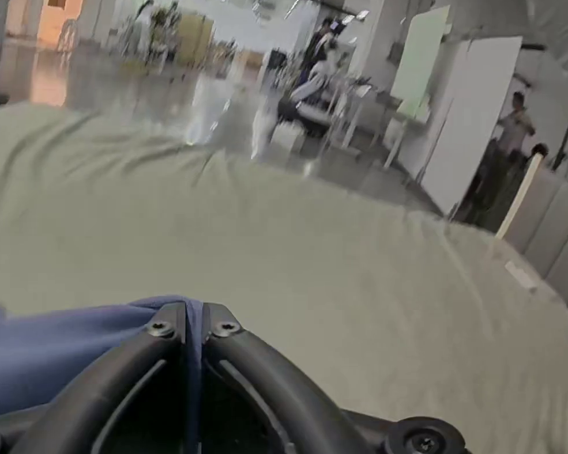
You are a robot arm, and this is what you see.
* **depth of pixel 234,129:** 333.8cm
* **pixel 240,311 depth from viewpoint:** 46.2cm
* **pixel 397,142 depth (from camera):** 422.2cm
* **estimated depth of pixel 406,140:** 430.3cm
